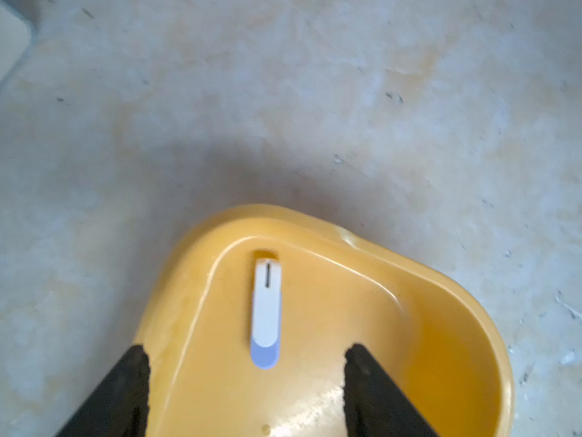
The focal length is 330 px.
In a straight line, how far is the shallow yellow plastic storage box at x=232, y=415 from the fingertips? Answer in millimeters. 137 mm, roughly.
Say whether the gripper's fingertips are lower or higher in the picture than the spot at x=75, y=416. In the picture, the gripper's fingertips appear higher than the spot at x=75, y=416.
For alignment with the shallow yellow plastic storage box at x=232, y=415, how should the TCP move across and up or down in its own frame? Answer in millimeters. Shift 13 mm left and 125 mm down.
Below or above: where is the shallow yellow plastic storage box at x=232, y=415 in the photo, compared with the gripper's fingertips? In the photo, the shallow yellow plastic storage box at x=232, y=415 is below the gripper's fingertips.
